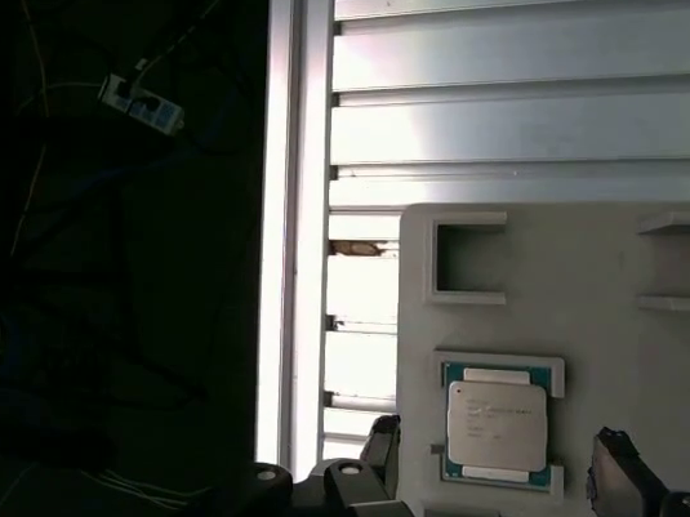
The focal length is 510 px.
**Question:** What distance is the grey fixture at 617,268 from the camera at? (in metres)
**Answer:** 0.232

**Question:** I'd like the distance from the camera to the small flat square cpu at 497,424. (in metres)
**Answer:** 0.234

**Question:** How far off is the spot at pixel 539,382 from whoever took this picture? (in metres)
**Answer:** 0.232

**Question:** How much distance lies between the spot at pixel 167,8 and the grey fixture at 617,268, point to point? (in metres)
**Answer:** 1.187

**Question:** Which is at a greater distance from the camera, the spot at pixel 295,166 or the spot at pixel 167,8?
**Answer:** spot at pixel 167,8

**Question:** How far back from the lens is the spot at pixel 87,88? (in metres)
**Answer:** 1.170

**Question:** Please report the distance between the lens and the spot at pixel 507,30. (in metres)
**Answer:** 0.250

